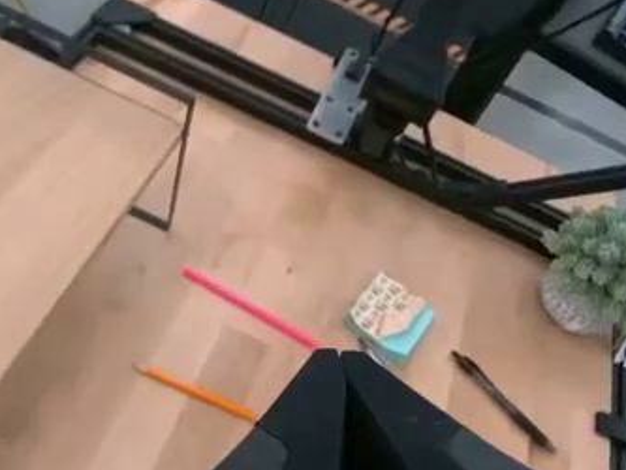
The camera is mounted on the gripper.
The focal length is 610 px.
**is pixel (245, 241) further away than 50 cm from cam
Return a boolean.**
True

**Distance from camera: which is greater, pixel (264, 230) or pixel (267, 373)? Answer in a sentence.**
Depth comparison of pixel (264, 230) and pixel (267, 373): the farther is pixel (264, 230).

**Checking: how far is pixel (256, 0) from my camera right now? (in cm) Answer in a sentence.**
The estimated depth of pixel (256, 0) from the camera is 233.4 cm.

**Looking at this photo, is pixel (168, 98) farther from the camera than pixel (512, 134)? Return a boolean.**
False

